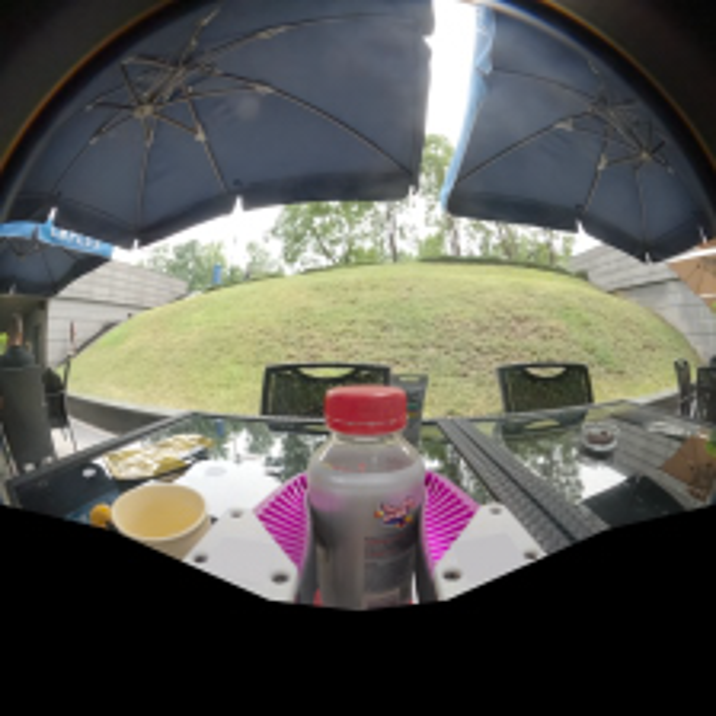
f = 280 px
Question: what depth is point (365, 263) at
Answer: 5.25m

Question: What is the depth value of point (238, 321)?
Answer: 4.27m

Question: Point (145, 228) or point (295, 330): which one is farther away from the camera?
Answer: point (295, 330)

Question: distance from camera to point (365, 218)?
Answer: 4.82m

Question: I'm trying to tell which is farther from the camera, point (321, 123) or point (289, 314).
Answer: point (289, 314)

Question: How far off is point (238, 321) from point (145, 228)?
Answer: 2.56m

